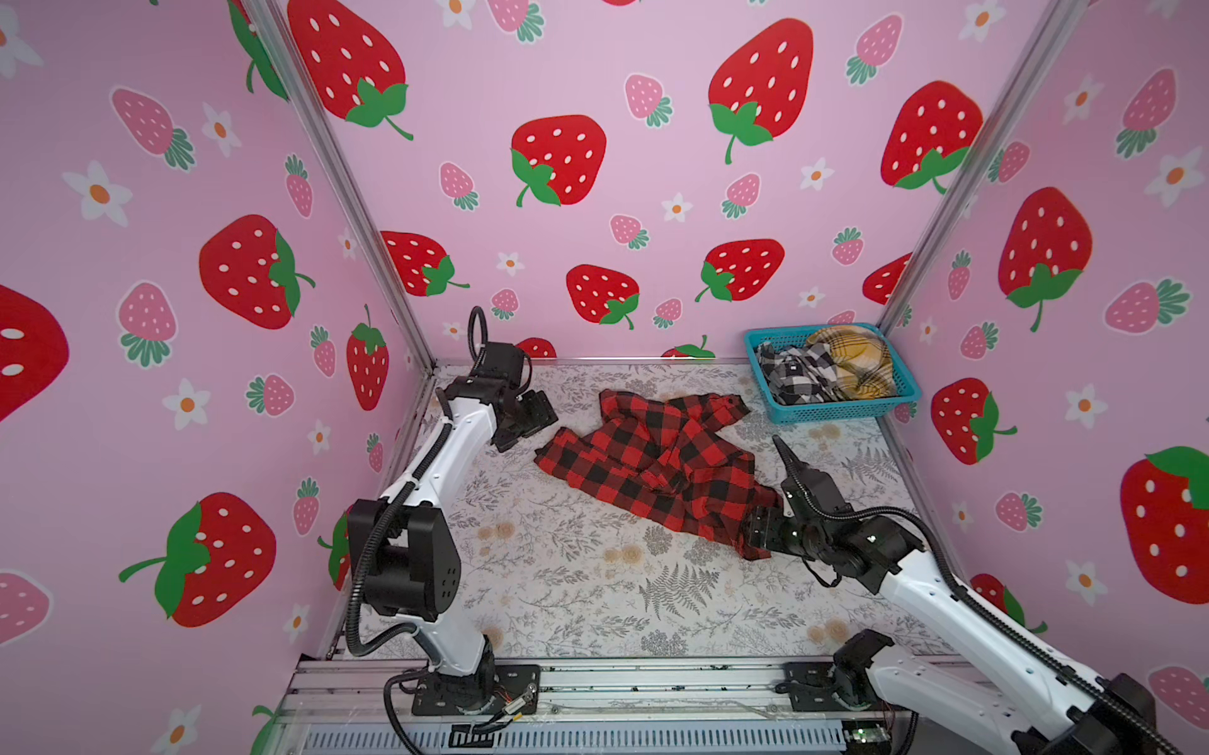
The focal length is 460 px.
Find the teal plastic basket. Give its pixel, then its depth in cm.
(813, 372), 108.3 cm
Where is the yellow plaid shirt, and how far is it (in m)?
(866, 367), 1.091 m
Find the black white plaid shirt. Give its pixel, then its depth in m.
(796, 375), 1.066 m
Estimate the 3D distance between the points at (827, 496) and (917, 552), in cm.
11.4
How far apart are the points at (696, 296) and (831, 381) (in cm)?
38.1
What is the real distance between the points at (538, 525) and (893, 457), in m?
0.81
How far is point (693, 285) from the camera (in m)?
1.09
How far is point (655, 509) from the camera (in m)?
0.95
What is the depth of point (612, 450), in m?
1.02
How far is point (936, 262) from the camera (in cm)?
100.4
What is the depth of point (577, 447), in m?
1.02
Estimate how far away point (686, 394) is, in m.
1.17
